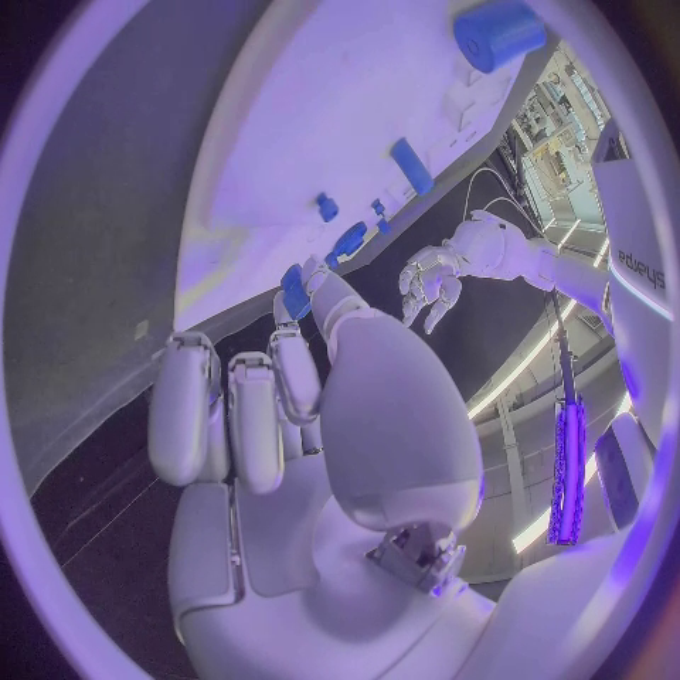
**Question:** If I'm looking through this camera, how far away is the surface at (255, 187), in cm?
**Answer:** roughly 7.5 cm

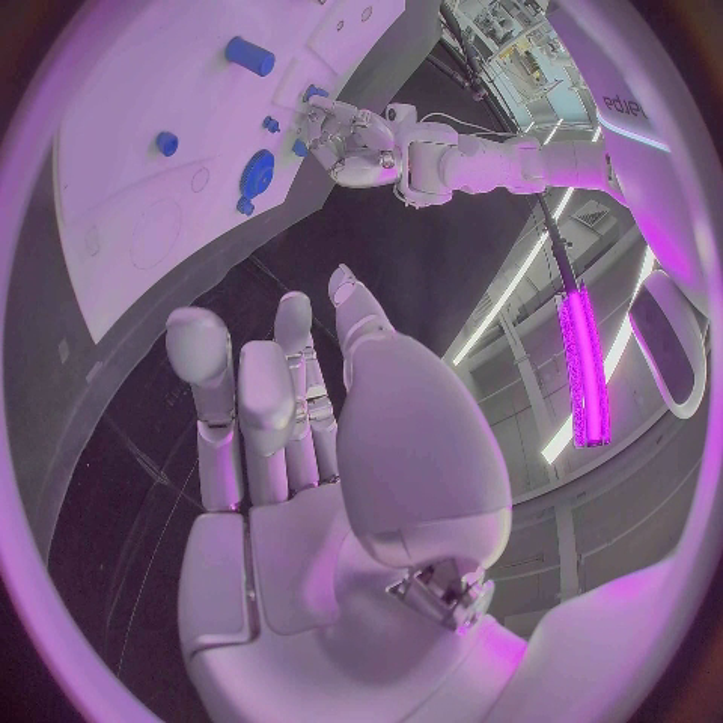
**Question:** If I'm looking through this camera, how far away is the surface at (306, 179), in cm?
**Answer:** roughly 41.1 cm

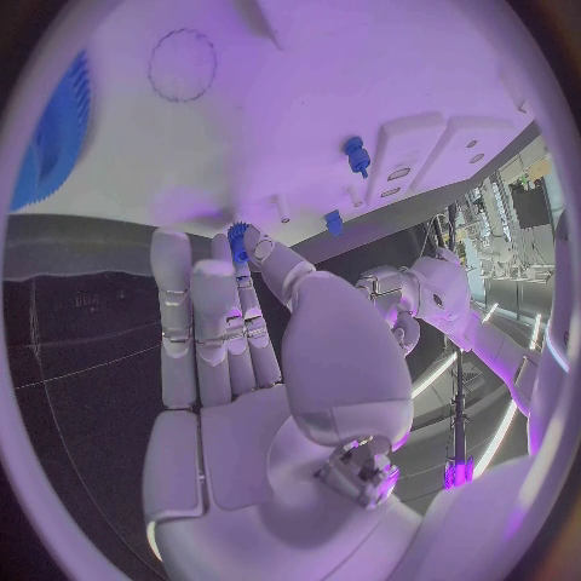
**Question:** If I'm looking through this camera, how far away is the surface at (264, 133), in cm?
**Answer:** roughly 6.7 cm

